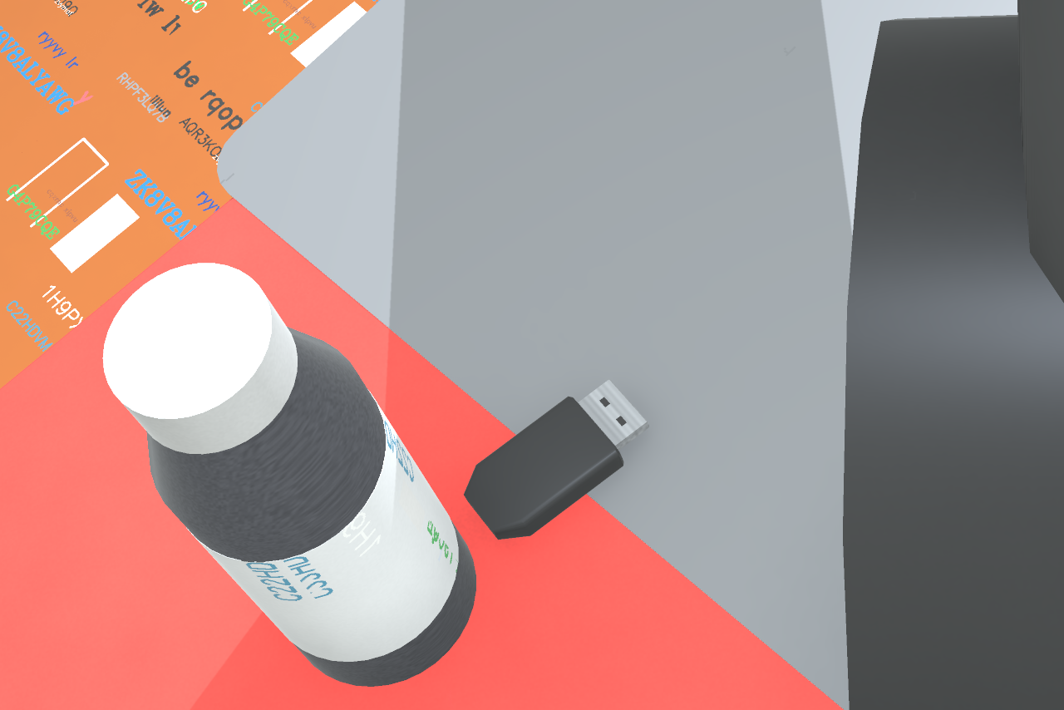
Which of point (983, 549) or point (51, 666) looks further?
point (51, 666)

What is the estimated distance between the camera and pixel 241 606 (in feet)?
1.41

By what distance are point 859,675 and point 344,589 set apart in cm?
17.3

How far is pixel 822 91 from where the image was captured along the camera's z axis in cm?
46.0

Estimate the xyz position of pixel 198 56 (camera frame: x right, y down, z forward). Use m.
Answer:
(-0.276, -0.247, 1.628)

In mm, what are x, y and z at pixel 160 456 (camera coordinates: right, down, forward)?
(-65, 18, 344)

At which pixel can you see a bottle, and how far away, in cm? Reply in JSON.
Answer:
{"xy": [290, 475], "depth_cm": 34.1}

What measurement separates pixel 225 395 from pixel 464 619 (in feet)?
0.36

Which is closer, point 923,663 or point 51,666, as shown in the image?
point 923,663

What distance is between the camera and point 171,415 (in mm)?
322

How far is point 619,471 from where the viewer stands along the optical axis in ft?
1.39

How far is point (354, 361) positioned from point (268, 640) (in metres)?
0.07

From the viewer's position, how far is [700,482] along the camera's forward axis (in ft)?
1.37

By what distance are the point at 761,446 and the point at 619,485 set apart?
3.1 cm

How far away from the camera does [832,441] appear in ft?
1.36

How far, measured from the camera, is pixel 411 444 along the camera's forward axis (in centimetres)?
43.9

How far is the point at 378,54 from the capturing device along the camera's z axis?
19.58 inches

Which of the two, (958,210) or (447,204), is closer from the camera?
(958,210)
